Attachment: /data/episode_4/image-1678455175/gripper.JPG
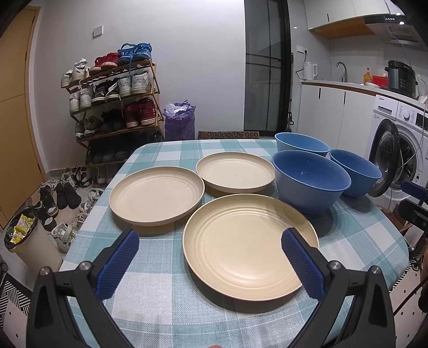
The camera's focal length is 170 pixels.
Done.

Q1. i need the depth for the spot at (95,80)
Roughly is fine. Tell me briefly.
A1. I'd estimate 91 centimetres.

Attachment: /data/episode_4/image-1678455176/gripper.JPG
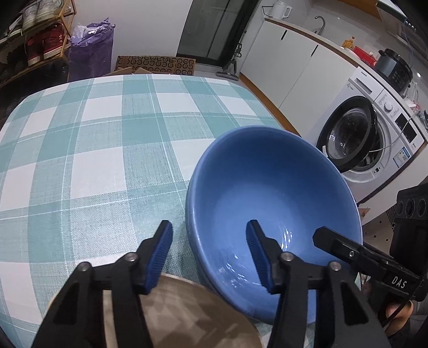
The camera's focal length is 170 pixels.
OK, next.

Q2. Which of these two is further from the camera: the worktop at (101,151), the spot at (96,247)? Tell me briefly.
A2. It's the worktop at (101,151).

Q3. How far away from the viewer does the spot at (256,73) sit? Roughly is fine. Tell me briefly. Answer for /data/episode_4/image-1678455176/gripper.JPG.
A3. I'd estimate 155 centimetres.

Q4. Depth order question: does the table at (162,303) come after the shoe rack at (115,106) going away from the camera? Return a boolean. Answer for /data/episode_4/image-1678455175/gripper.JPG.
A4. False

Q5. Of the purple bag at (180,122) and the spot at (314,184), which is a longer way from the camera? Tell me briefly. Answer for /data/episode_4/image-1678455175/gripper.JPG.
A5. It's the purple bag at (180,122).

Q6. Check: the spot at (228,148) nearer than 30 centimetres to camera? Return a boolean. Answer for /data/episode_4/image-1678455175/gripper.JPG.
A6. False

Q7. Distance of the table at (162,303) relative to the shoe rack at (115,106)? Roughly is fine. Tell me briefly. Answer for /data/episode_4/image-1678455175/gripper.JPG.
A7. Approximately 126 centimetres.

